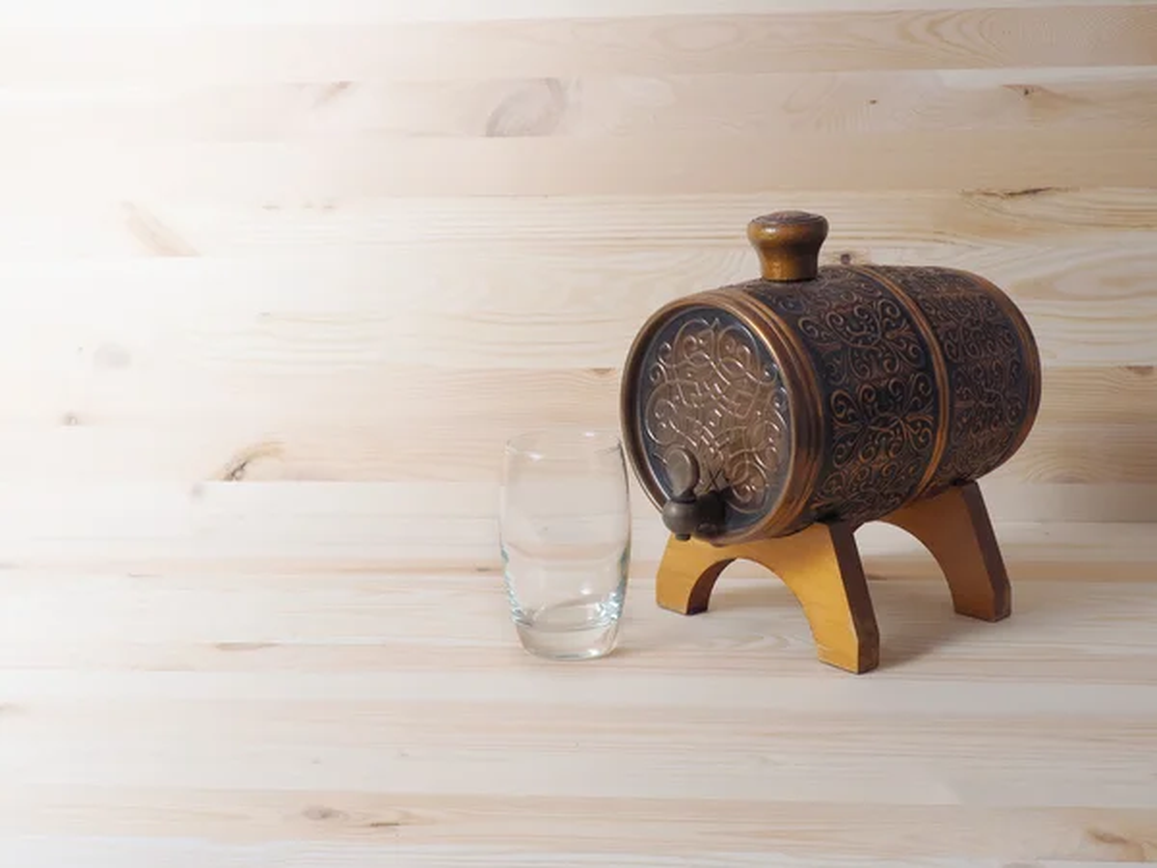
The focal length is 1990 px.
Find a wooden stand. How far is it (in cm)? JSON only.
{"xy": [841, 571], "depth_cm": 107.8}
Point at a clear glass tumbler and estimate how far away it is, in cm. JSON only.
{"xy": [565, 541], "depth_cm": 109.9}
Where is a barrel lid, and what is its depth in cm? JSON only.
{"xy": [710, 413], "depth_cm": 106.7}
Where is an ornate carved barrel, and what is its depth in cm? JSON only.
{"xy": [822, 390], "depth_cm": 102.2}
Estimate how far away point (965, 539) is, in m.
1.15
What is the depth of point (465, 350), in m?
1.38
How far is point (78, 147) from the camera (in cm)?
137.1
